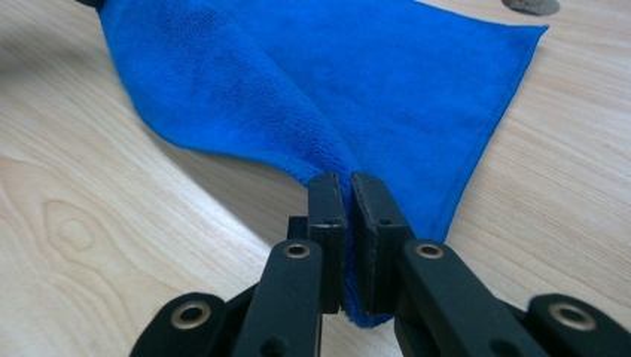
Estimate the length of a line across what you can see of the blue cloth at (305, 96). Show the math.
Real size: about 25.3 cm
Edges: (113, 58), (489, 133)
Apparent size = sqrt((489 - 113)^2 + (133 - 58)^2) = 383 px
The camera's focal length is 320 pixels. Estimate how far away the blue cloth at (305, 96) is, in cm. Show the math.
Depth = focal length * real size / apparent size = 320 * 25.3 / 383 = 21.1 cm
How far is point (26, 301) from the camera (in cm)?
14.7
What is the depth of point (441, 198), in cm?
17.1
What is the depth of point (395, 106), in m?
0.214
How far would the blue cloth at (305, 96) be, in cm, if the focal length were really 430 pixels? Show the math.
Depth = focal length * real size / apparent size = 430 * 25.3 / 383 = 28.4 cm
